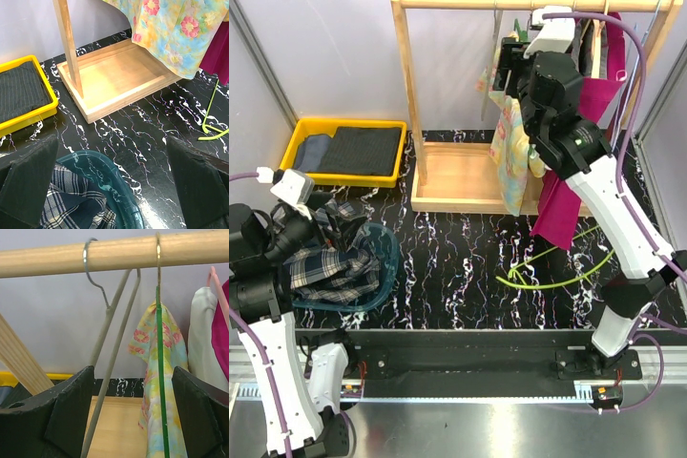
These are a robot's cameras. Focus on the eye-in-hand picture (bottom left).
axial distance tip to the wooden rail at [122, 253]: 3.7 inches
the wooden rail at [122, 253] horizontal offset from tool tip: left by 0.3 inches
